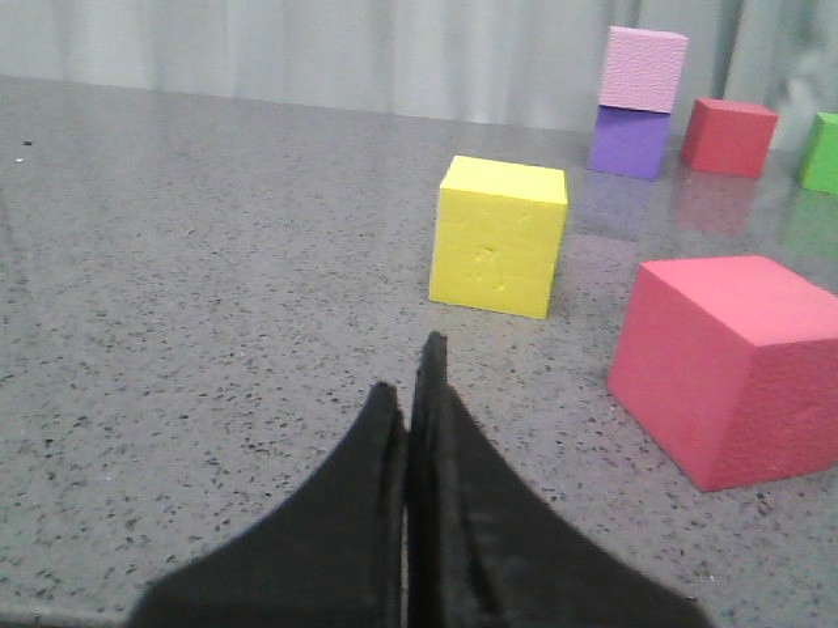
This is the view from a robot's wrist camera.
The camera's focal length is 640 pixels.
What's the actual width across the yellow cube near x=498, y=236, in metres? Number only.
0.060
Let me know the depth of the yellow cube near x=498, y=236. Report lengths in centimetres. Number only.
30.9
